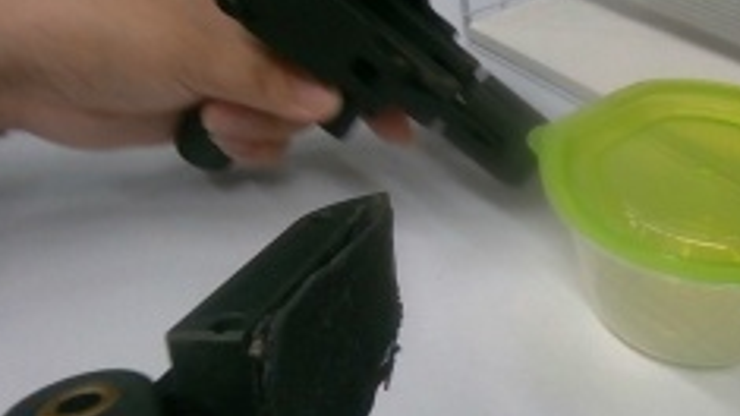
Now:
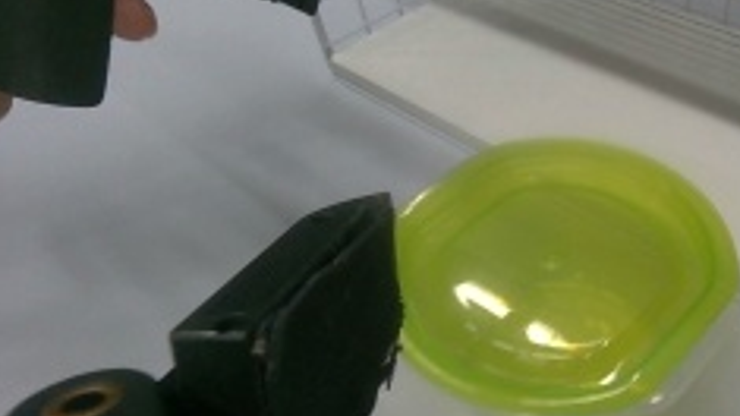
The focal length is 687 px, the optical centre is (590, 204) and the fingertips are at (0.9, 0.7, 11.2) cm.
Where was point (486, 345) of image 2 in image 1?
[641, 227]
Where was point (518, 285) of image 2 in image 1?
[666, 189]
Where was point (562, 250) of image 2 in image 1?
[707, 169]
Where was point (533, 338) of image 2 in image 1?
[681, 228]
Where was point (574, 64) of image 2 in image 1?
[697, 49]
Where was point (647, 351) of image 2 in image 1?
out of view
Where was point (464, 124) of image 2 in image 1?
[593, 85]
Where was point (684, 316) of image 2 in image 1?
out of view
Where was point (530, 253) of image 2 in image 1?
[677, 168]
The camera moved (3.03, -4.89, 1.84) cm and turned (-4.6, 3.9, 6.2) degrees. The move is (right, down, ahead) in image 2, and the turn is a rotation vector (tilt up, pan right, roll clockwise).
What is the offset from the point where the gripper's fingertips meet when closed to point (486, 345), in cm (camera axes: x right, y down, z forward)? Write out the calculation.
Match in image 1: (641, 227)
Lens distortion: small
With the camera's turn undone = (641, 227) rotated by (4.6, -3.9, -6.2) degrees = (593, 169)
Parallax in y = 169 − 345 = -176 px
Pixels from centre = 169 − 204 = -35 px
Depth = (focal length × move down − pixels from centre × move ahead) / parallax = (687 × (-4.89) − (-35) × 1.84) / (-176) = (-3359.43 − (-64.4)) / (-176) = -3295.03 / (-176) = 18.7 cm
Right of the camera = (x − centre x) × depth / focal length = (486 − 590) × 18.7 / 687 = -2.8 cm
Down from the camera = (y − centre y) × depth / focal length = (345 − 204) × 18.7 / 687 = 3.8 cm
Offset = (right, down, depth) − fingertips = (-2.8, 3.8, 18.7) − (0.9, 0.7, 11.2) = (-3.7, 3.1, 7.5) cm
Between the fingers? no
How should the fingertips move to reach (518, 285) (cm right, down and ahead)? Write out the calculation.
Match in image 1: (666, 189)
Lens distortion: small
With the camera's turn undone = (666, 189) rotated by (4.6, -3.9, -6.2) degrees = (614, 128)
Parallax in y = 128 − 285 = -157 px
Pixels from centre = 128 − 204 = -76 px
Depth = (focal length × move down − pixels from centre × move ahead) / parallax = (687 × (-4.89) − (-76) × 1.84) / (-157) = (-3359.43 − (-139.84)) / (-157) = -3219.59 / (-157) = 20.5 cm
Right of the camera = (x − centre x) × depth / focal length = (518 − 590) × 20.5 / 687 = -2.1 cm
Down from the camera = (y − centre y) × depth / focal length = (285 − 204) × 20.5 / 687 = 2.4 cm
Offset = (right, down, depth) − fingertips = (-2.1, 2.4, 20.5) − (0.9, 0.7, 11.2) = (-3.0, 1.7, 9.3) cm
Between the fingers? no
